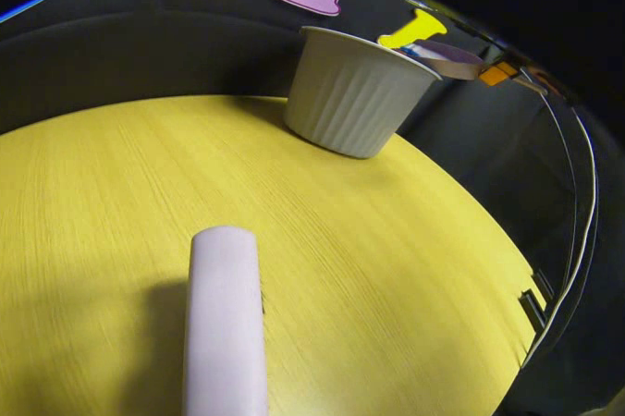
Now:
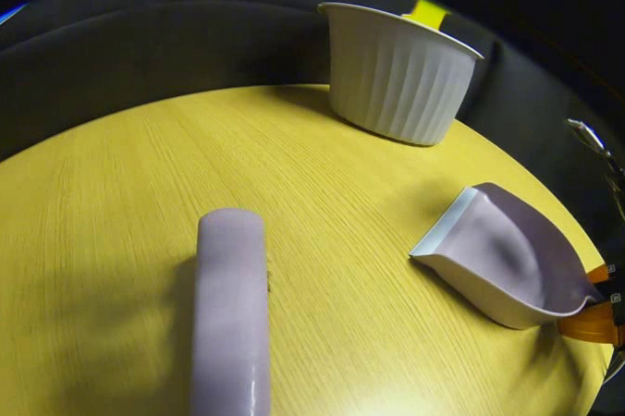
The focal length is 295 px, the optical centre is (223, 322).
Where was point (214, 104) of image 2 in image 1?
[180, 108]
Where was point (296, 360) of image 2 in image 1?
hidden
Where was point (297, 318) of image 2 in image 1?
hidden
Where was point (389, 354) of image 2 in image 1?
[332, 326]
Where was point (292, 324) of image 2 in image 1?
hidden
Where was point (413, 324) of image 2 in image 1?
[350, 303]
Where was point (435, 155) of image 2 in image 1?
[371, 169]
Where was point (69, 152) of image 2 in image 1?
[42, 145]
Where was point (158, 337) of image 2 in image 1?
[139, 312]
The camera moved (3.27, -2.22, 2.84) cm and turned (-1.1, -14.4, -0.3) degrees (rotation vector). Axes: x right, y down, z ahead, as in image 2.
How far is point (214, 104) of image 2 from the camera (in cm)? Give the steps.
Same point in image 1: (180, 108)
Lens distortion: too large to triangulate
Estimated depth ~ 29.1 cm
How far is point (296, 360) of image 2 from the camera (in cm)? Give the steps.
Same point in image 1: hidden, so can't triangulate
Estimated depth ~ 16.9 cm
